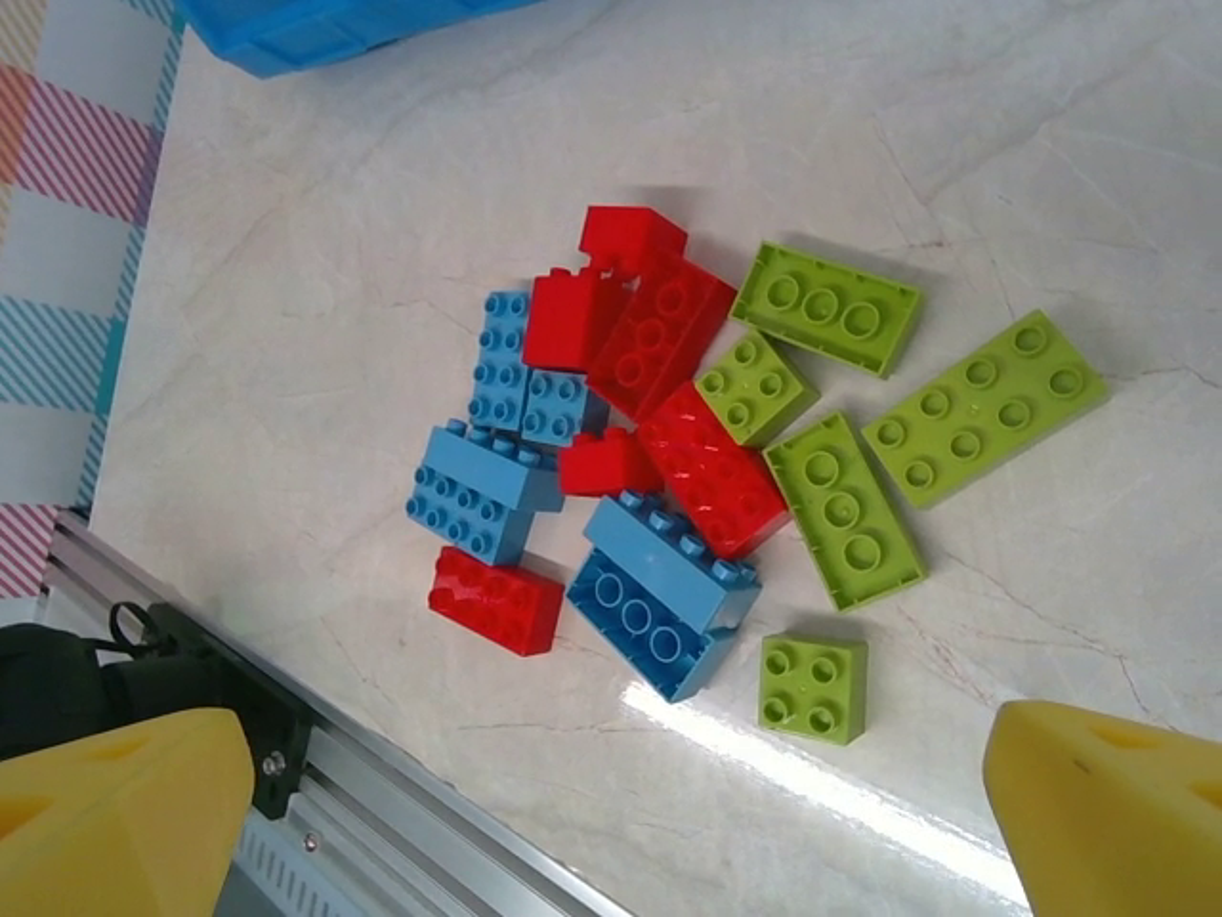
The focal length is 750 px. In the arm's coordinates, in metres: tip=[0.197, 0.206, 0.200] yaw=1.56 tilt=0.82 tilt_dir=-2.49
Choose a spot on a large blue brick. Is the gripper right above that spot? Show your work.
Large blue brick: pixel (676, 658)
Spot straight below the gripper: (928, 636)
Gap right in the image: about -0.085 m
Gap up in the image: about -0.009 m
Image right, in the arm's axes = (cos(yaw), sin(yaw)) = (cos(1.56), sin(1.56)) = (0.011, 1.000)
Image up, in the arm's axes = (-sin(yaw), cos(yaw)) = (-1.000, 0.011)
Move = gap right * image right + gap up * image up = -0.085 * (0.011, 1.000) + (-0.009) * (-1.000, 0.011) = (0.008, -0.085) m
Target = tip + move = (0.197, 0.206) + (0.008, -0.085) = (0.205, 0.121) m
Distance to move = sqrt(0.008^2 + (-0.085)^2) = 0.085 m
Lined up (within 0.02 m)? 0.085 >= 0.02, so no
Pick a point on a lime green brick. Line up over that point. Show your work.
Lime green brick: pixel (1024, 383)
Spot straight below the gripper: (928, 636)
Gap right in the image: about 0.037 m
Gap up in the image: about 0.077 m
Image right, in the arm's axes = (cos(yaw), sin(yaw)) = (cos(1.56), sin(1.56)) = (0.011, 1.000)
Image up, in the arm's axes = (-sin(yaw), cos(yaw)) = (-1.000, 0.011)
Move = gap right * image right + gap up * image up = 0.037 * (0.011, 1.000) + 0.077 * (-1.000, 0.011) = (-0.077, 0.038) m
Target = tip + move = (0.197, 0.206) + (-0.077, 0.038) = (0.120, 0.244) m
Distance to move = sqrt((-0.077)^2 + 0.038^2) = 0.086 m
Lined up before the move (within 0.02 m)? 0.086 >= 0.02, so no
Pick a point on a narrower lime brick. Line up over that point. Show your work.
Narrower lime brick: pixel (757, 392)
Spot straight below the gripper: (928, 636)
Gap right in the image: about -0.047 m
Gap up in the image: about 0.085 m
Image right, in the arm's axes = (cos(yaw), sin(yaw)) = (cos(1.56), sin(1.56)) = (0.011, 1.000)
Image up, in the arm's axes = (-sin(yaw), cos(yaw)) = (-1.000, 0.011)
Move = gap right * image right + gap up * image up = -0.047 * (0.011, 1.000) + 0.085 * (-1.000, 0.011) = (-0.086, -0.046) m
Target = tip + move = (0.197, 0.206) + (-0.086, -0.046) = (0.111, 0.160) m
Distance to move = sqrt((-0.086)^2 + (-0.046)^2) = 0.098 m
Lined up before the move (within 0.02 m)? 0.098 >= 0.02, so no
